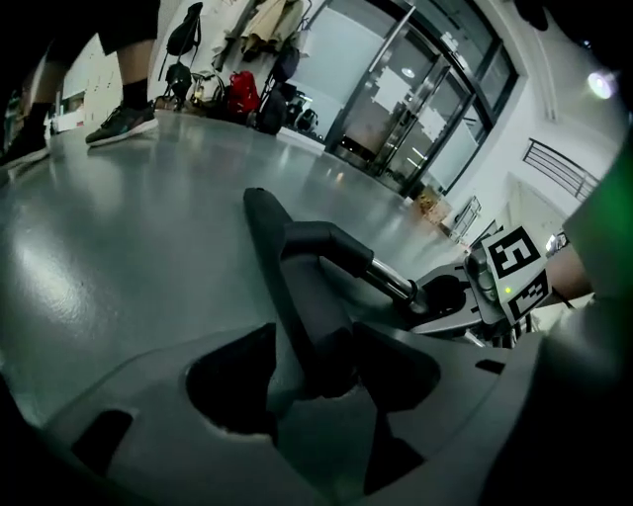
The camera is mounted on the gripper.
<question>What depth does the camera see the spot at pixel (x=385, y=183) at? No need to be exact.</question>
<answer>2.4 m</answer>
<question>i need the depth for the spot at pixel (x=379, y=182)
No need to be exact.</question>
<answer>2.3 m</answer>
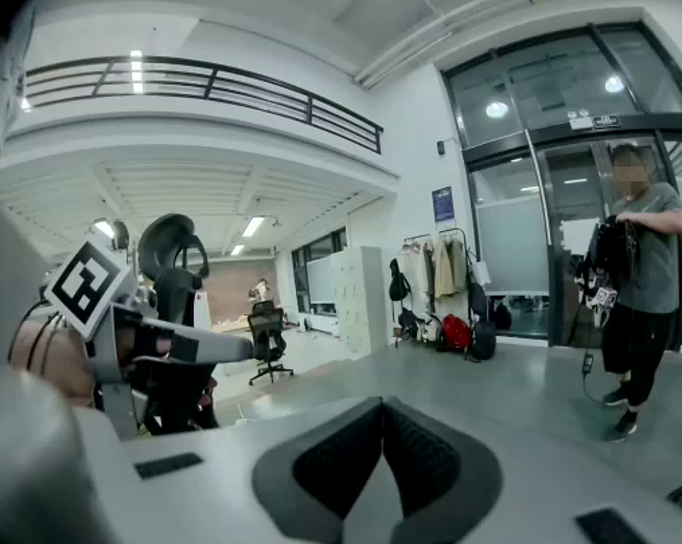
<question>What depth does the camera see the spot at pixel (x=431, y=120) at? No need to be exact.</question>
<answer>2.6 m</answer>
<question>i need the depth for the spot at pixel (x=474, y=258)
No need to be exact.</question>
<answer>2.2 m</answer>
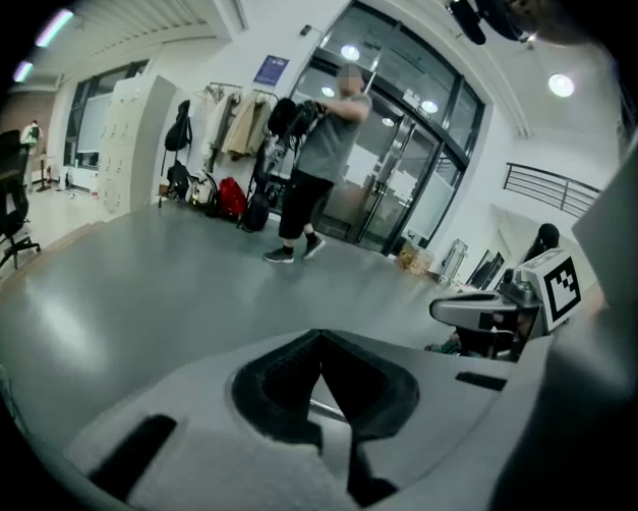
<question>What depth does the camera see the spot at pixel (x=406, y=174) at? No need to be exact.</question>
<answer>2.4 m</answer>
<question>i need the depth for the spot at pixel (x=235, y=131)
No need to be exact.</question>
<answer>1.1 m</answer>
